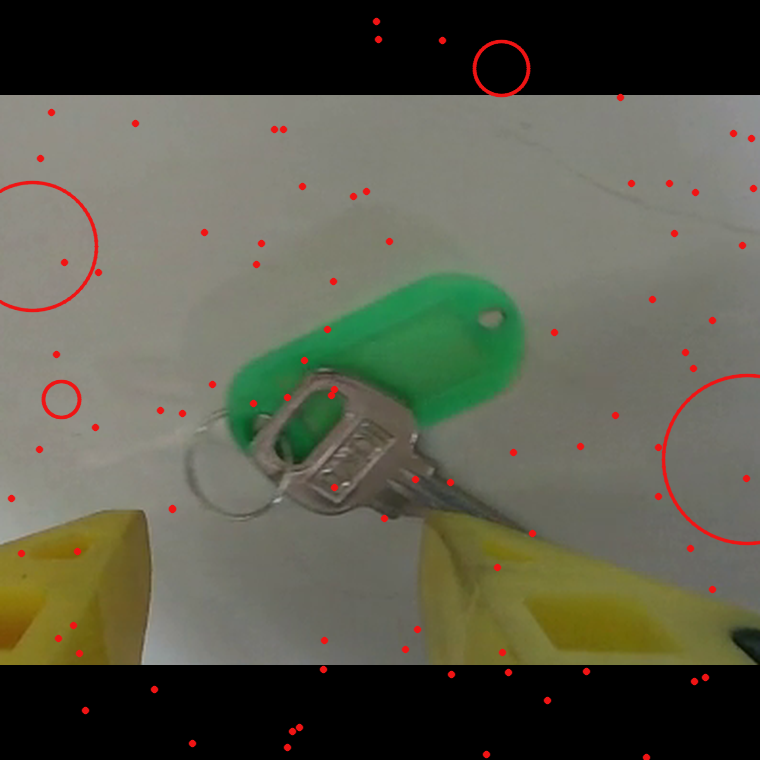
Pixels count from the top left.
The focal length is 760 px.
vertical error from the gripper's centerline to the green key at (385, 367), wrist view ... 9 mm up
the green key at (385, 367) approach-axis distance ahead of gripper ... 28 mm
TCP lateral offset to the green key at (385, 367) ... 15 mm right
